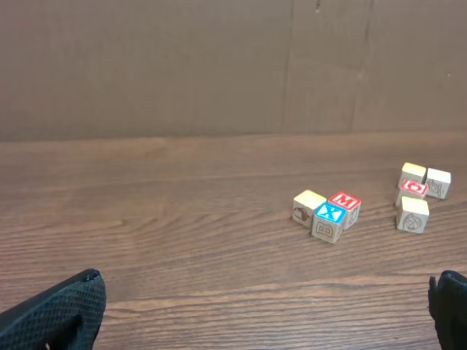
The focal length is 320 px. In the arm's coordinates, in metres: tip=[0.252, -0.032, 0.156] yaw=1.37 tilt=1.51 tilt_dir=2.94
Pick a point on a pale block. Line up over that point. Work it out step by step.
Pale block: pixel (413, 213)
Going straight down, the gripper lands: below the image
Gap right in the image: about 0.182 m
Gap up in the image: about 0.235 m
Image right, in the arm's axes = (cos(yaw), sin(yaw)) = (cos(1.37), sin(1.37)) = (0.199, 0.980)
Image up, in the arm's axes = (-sin(yaw), cos(yaw)) = (-0.980, 0.199)
Move = gap right * image right + gap up * image up = 0.182 * (0.199, 0.980) + 0.235 * (-0.980, 0.199) = (-0.194, 0.225) m
Goal = tip + move = (0.252, -0.032) + (-0.194, 0.225) = (0.058, 0.193) m
Distance to move = sqrt((-0.194)^2 + 0.225^2) = 0.297 m
Lined up already (within 0.02 m)? 0.297 >= 0.02, so no
